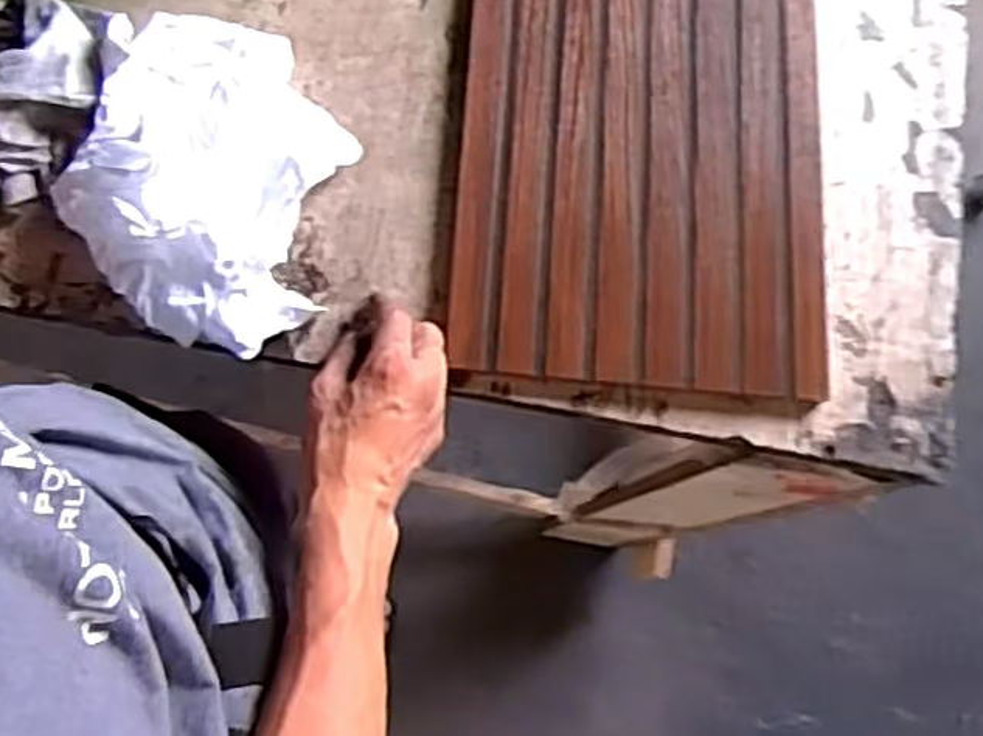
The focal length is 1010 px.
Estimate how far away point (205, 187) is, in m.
0.635
